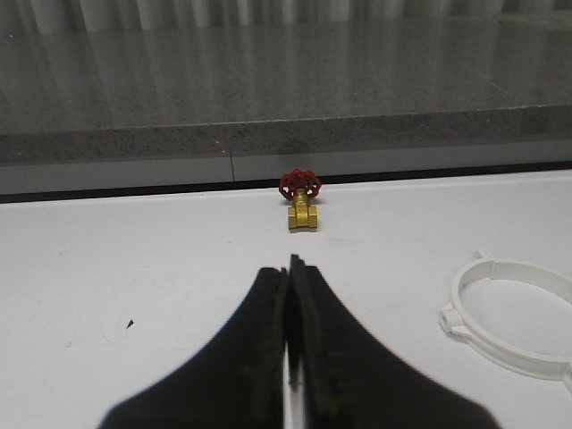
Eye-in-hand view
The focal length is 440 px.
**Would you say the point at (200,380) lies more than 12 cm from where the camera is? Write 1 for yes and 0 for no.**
0

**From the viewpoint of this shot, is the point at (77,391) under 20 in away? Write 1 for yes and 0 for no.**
1

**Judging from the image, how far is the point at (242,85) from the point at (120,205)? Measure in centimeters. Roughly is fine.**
Approximately 26 cm.

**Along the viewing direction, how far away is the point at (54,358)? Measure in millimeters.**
Approximately 370 mm.

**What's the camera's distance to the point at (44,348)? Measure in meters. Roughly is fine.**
Approximately 0.38 m.

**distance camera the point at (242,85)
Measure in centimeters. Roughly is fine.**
Approximately 68 cm.

